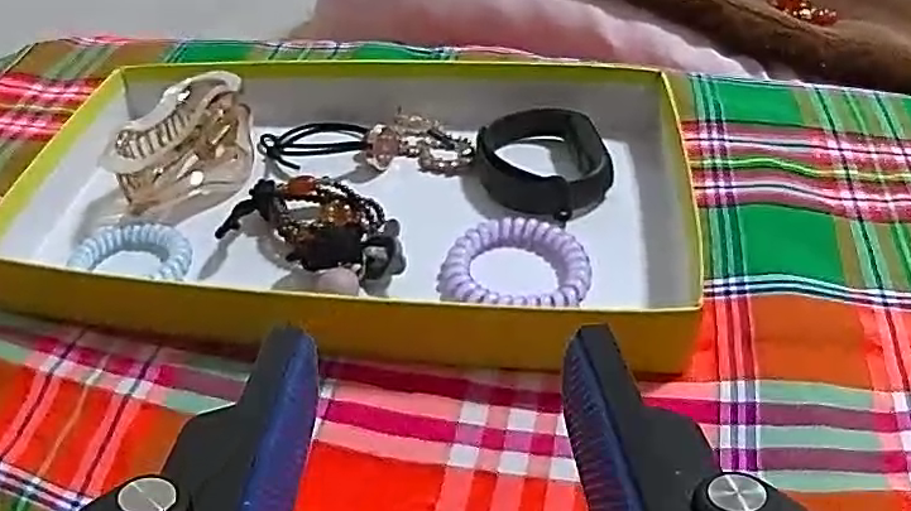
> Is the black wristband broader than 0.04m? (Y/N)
Y
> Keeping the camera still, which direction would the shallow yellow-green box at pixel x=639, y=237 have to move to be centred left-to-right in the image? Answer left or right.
left
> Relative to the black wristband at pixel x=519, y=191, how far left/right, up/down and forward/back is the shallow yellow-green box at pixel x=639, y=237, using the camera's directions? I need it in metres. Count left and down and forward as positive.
-0.047, 0.018, -0.009
